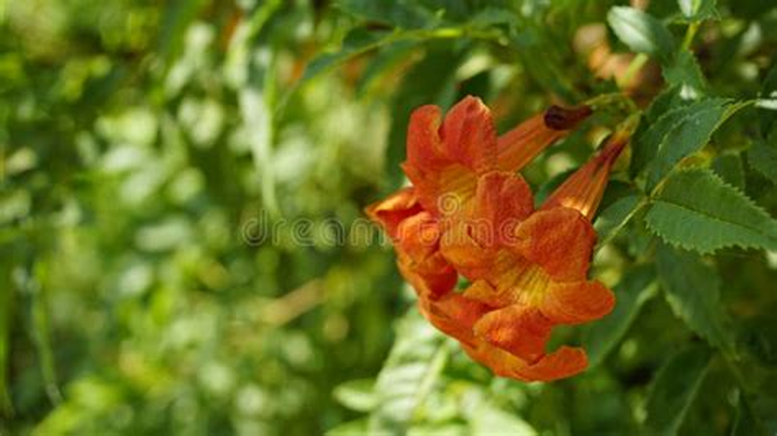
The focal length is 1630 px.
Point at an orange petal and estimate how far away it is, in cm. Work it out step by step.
Position in the image: (525, 369)
Endpoints: (464, 349), (586, 366)
Apparent span = sqrt((586 - 464)^2 + (366 - 349)^2) = 123 px
Physical span: about 2.9 cm
Depth = focal length * physical span / apparent span = 1630 * 2.9 / 123 = 38.4 cm
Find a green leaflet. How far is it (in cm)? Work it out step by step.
Position in the image: (694, 295)
Endpoints: (663, 245), (730, 351)
Apparent span = sqrt((730 - 663)^2 + (351 - 245)^2) = 125 px
Physical span: about 3.3 cm
Depth = focal length * physical span / apparent span = 1630 * 3.3 / 125 = 43.0 cm
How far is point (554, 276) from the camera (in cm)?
37.7
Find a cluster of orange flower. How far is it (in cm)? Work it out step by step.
Position in the image: (499, 238)
Endpoints: (456, 107), (545, 379)
Apparent span = sqrt((545 - 456)^2 + (379 - 107)^2) = 286 px
Physical span: about 6.8 cm
Depth = focal length * physical span / apparent span = 1630 * 6.8 / 286 = 38.8 cm
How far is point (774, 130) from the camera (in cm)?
38.8
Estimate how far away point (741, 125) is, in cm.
42.6
